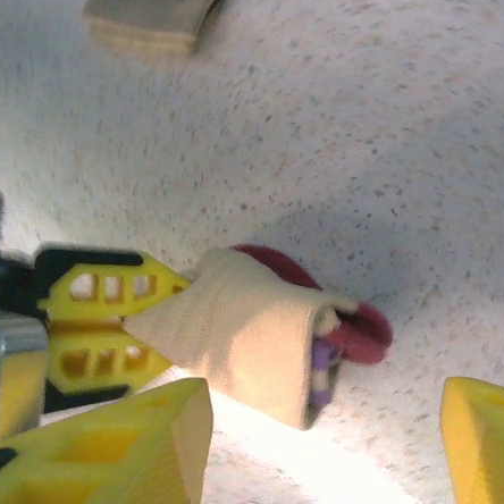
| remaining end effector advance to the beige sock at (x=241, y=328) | 6.2 centimeters. |
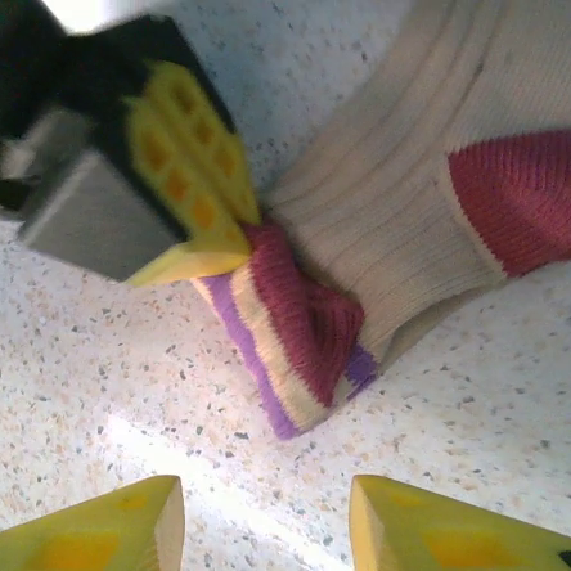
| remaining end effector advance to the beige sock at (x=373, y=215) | 9.8 centimeters. |
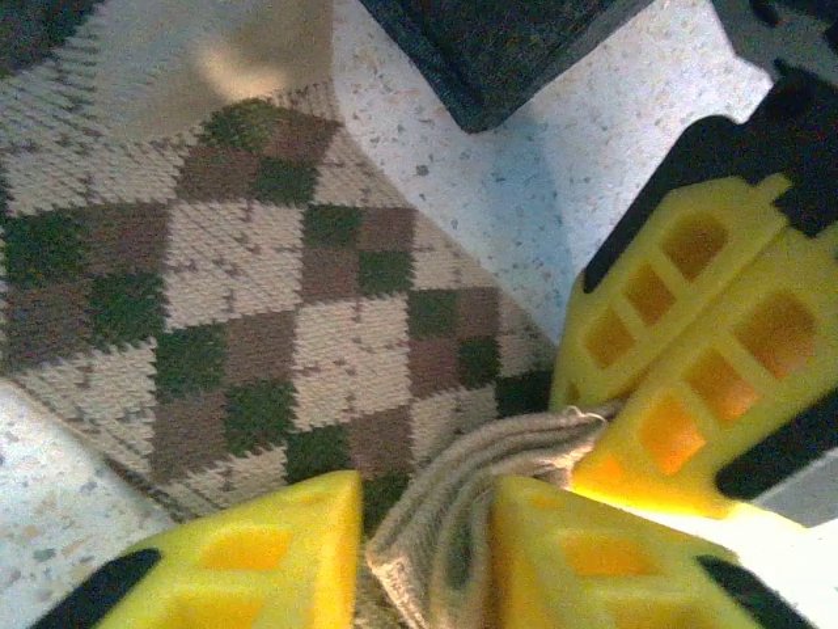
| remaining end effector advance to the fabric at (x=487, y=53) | 7.5 centimeters. |
